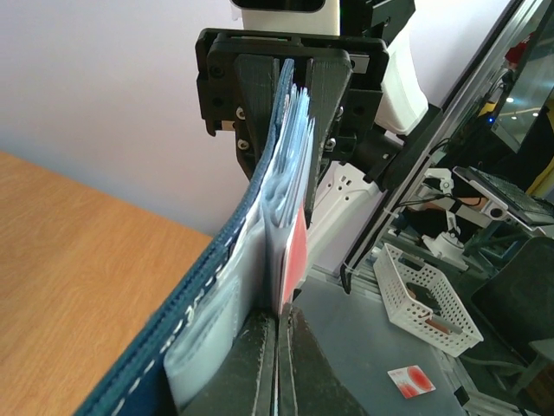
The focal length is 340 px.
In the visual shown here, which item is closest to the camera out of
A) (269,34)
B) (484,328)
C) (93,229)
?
(269,34)

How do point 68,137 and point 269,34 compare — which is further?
point 68,137

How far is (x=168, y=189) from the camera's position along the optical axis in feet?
2.54

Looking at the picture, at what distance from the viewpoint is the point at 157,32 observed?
647mm

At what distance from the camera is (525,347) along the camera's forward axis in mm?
1653

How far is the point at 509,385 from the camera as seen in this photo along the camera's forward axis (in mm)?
1612

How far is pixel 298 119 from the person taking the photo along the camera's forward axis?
0.362ft

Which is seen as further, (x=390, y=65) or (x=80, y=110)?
(x=80, y=110)

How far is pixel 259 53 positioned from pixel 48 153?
753 millimetres

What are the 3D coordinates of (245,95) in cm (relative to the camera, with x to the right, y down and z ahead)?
(-1.3, -4.9, 15.2)

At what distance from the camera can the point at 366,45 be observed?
17.4 cm

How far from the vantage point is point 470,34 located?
65.5 cm

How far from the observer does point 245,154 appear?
0.617 feet

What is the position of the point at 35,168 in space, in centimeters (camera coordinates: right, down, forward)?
(-50.4, -7.8, 71.0)

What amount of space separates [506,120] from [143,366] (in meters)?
0.72

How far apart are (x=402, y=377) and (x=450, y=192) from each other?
0.41m

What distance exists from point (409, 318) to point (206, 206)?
1.765ft

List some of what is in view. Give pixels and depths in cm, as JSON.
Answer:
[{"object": "card holder", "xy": [219, 287], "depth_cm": 7.2}]
